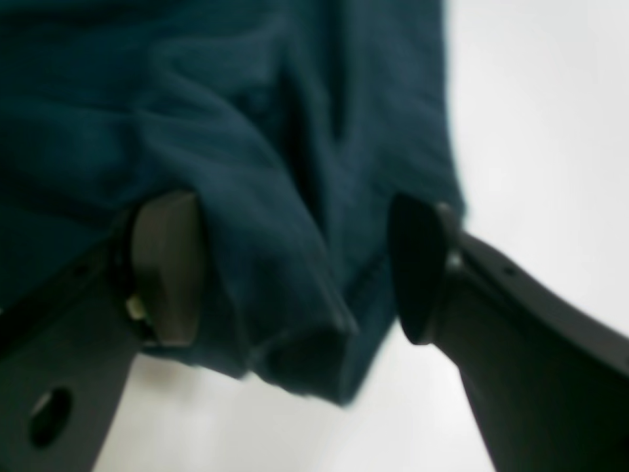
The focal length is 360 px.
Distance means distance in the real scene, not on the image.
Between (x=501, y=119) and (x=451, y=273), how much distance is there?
15.1 centimetres

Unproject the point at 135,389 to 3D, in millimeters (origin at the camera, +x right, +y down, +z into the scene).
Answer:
(-80, 69, 157)

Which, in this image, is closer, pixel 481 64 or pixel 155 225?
pixel 155 225

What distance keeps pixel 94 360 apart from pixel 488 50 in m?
0.223

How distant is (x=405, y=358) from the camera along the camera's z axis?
17.8 cm

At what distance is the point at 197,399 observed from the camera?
6.33 inches

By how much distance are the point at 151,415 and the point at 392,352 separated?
11.6cm

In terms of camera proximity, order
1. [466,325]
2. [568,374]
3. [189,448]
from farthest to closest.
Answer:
[189,448]
[466,325]
[568,374]

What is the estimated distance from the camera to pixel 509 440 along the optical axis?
0.069 metres

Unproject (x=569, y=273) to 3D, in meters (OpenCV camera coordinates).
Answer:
(0.133, 0.020, 0.195)

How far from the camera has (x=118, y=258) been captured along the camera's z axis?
77 millimetres

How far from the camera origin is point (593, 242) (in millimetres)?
198

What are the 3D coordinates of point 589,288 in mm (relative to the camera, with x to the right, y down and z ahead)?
(144, 28, 196)

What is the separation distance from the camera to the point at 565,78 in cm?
20.2

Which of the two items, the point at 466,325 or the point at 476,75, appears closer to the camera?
the point at 466,325

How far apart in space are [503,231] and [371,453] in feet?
0.421

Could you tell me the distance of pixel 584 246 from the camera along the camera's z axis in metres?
0.197

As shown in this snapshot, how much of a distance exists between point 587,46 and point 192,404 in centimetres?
27.8

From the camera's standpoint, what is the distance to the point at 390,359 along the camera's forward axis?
0.579 ft

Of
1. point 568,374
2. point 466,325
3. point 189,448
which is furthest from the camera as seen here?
point 189,448

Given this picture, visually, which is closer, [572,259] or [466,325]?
[466,325]

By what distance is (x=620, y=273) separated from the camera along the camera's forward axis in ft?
0.656

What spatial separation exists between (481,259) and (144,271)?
72mm
